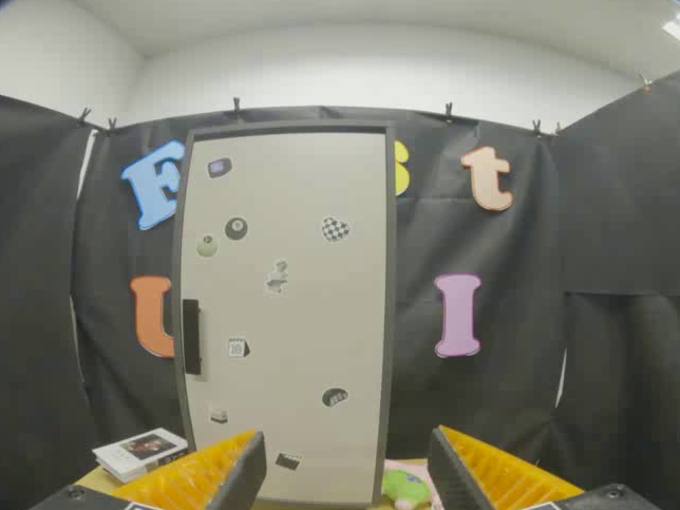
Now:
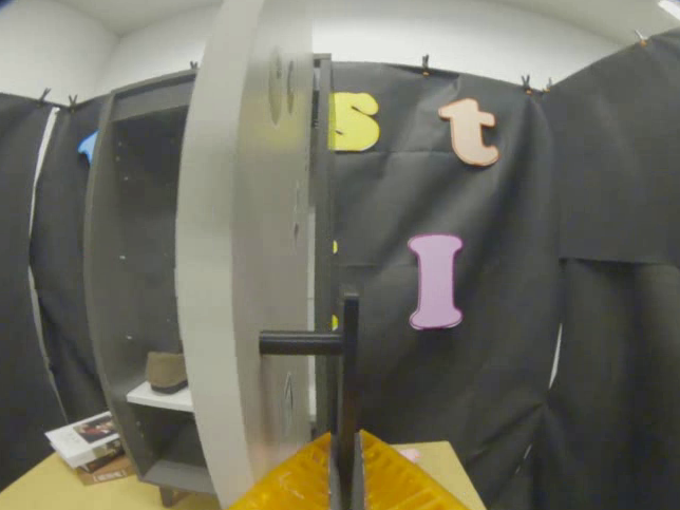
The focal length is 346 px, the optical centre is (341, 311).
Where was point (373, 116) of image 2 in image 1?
[404, 163]
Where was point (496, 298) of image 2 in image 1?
[510, 329]
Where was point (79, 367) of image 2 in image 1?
[116, 388]
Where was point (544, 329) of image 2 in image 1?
[550, 356]
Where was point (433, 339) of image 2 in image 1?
[455, 366]
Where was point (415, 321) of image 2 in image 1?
[440, 350]
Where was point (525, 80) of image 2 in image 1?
[536, 125]
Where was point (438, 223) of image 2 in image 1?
[460, 263]
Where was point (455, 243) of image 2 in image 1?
[475, 281]
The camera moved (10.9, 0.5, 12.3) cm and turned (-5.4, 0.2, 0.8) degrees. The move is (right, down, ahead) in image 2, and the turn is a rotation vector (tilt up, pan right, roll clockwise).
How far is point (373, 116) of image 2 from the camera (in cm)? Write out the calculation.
Match in image 1: (404, 163)
Lens distortion: too large to triangulate
Estimated depth ≈ 97.2 cm
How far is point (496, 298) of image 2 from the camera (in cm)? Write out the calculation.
Match in image 1: (510, 329)
Lens distortion: too large to triangulate
Estimated depth ≈ 106.6 cm
